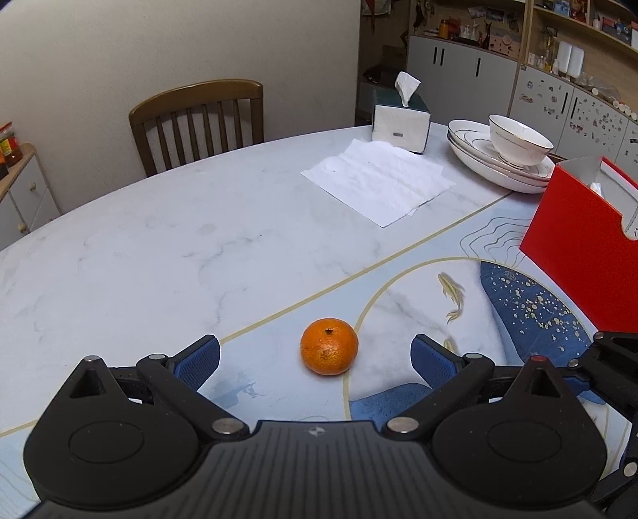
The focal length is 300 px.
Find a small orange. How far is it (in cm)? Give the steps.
Location: (329, 343)
Endpoints: (329, 317), (329, 375)
Apparent size = 375 - 317 = 58 px
True size ≈ 3.6 cm
Distance = focal length · true size / apparent size = 300 · 3.6 / 58 = 18.6 cm
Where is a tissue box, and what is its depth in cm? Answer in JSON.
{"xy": [404, 127], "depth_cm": 40.8}
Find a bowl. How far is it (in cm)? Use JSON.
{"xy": [519, 145], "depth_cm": 32.3}
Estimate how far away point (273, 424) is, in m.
0.06
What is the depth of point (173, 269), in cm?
25.3
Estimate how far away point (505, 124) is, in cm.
37.2
